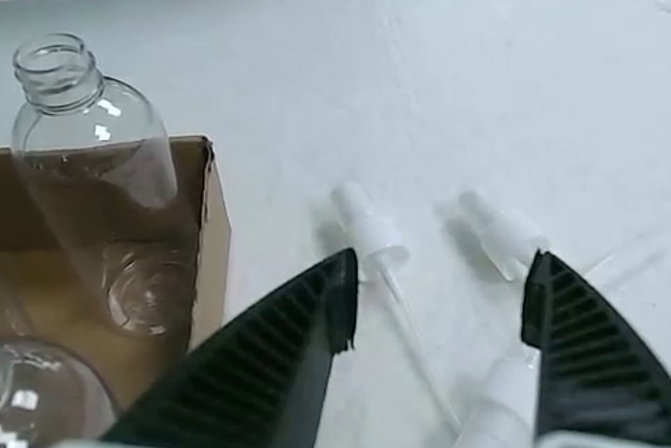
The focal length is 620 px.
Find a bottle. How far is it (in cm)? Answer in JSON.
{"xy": [90, 142], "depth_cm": 18.2}
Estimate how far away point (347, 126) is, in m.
0.331
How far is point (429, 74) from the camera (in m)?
0.369
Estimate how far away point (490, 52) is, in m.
0.389
